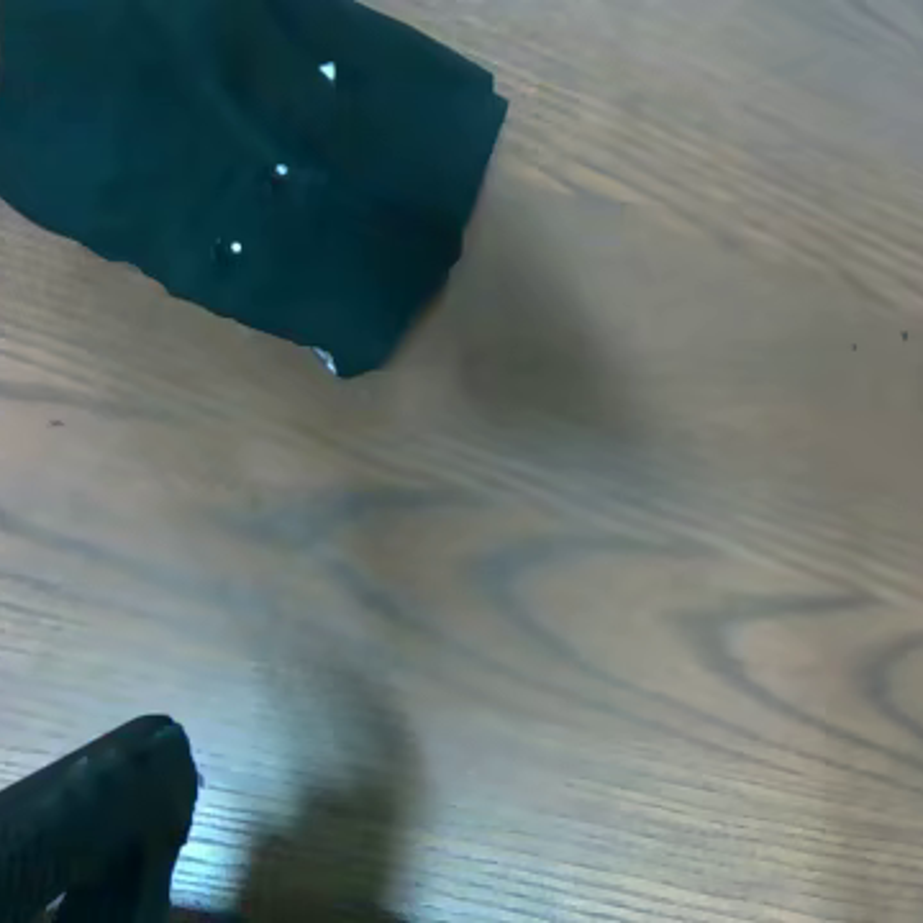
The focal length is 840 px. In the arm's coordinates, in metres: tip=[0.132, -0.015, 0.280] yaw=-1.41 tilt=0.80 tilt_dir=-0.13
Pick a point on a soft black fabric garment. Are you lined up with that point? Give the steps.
Soft black fabric garment: at (239, 139)
Going straight down, the gripper lands at: (387, 724)
Gap right in the picture ≈ -0.085 m
Gap up in the picture ≈ 0.233 m
Picture right, in the arm's axes = (cos(yaw), sin(yaw)) = (cos(-1.41), sin(-1.41)) = (0.160, -0.987)
Picture up, in the arm's axes = (-sin(yaw), cos(yaw)) = (0.987, 0.160)
Move = gap right · picture right + gap up · picture up = -0.085 · (0.160, -0.987) + 0.233 · (0.987, 0.160) = (0.216, 0.121) m
Goal = tip + move = (0.132, -0.015) + (0.216, 0.121) = (0.348, 0.106) m
Length of the move = √(0.216² + 0.121²) = 0.248 m
Lined up (within 0.02 m)? 0.248 ≥ 0.02, so no
